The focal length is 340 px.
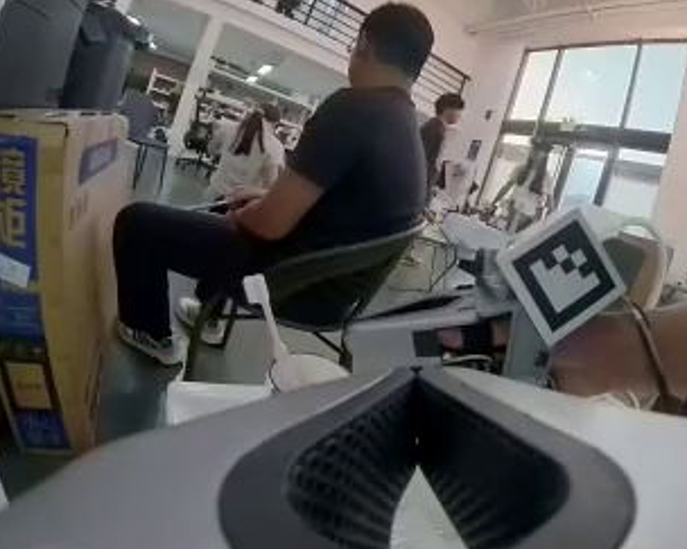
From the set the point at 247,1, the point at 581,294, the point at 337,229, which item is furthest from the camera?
the point at 247,1

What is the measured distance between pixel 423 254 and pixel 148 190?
8.512 ft

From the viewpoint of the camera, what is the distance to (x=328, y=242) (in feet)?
2.372

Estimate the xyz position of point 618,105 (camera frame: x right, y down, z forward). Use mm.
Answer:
(4351, -2618, 3873)

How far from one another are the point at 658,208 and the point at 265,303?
5.239 meters

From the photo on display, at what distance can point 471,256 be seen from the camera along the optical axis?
226.9cm

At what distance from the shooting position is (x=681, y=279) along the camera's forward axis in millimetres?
3075

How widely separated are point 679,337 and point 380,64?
752 mm

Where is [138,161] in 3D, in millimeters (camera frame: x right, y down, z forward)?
(-1998, -992, 3041)

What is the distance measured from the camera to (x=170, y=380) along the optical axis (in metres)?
1.074

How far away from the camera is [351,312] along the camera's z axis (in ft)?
2.870

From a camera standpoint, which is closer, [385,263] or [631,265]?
[385,263]

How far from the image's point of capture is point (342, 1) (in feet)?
15.970

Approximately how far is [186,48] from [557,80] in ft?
22.046

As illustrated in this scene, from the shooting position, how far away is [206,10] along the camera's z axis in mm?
4402

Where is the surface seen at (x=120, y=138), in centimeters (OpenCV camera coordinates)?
(-67.2, -36.4, 90.6)

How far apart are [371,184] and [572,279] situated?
0.539 m

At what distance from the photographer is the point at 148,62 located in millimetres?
4739

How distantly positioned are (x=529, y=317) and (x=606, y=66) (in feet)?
21.930

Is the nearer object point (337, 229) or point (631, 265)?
point (337, 229)

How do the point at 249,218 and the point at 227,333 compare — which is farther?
the point at 227,333

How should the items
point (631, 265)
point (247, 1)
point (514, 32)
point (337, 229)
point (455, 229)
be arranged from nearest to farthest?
point (337, 229) < point (631, 265) < point (455, 229) < point (247, 1) < point (514, 32)

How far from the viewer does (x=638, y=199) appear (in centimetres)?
372.1
